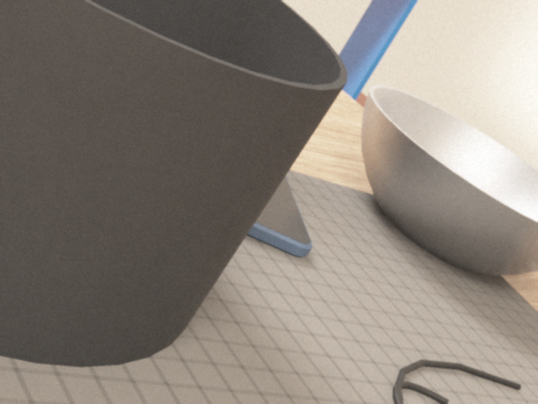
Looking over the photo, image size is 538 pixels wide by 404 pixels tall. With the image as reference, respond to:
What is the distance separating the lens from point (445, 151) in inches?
29.64

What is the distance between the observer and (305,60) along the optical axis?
0.422 metres

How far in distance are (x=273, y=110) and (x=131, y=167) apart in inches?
1.89

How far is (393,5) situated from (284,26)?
151.6 cm

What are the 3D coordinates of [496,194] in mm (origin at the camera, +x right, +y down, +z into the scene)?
(161, -5, 746)

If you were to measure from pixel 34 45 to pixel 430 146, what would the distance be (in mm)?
499

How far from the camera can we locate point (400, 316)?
1.774ft

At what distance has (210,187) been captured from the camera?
0.329m

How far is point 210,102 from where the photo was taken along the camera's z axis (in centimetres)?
30.6

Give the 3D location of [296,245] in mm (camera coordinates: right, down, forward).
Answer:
(14, 22, 529)

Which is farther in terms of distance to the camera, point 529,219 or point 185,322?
point 529,219

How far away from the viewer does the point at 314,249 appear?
1.829 feet

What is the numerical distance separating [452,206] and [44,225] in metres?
0.344

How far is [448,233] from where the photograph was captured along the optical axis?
62.1 cm

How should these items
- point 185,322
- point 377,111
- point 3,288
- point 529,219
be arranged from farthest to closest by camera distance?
point 377,111 → point 529,219 → point 185,322 → point 3,288

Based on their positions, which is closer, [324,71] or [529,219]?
[324,71]

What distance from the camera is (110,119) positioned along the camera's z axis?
0.973 ft

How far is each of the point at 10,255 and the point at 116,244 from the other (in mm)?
32

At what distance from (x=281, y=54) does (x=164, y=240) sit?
0.439 feet

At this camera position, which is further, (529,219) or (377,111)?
(377,111)

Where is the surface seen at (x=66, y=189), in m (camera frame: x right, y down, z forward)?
(-0.058, -0.004, 0.304)

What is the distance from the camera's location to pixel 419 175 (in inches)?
24.08

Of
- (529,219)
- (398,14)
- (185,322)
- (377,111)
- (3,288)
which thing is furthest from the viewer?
(398,14)
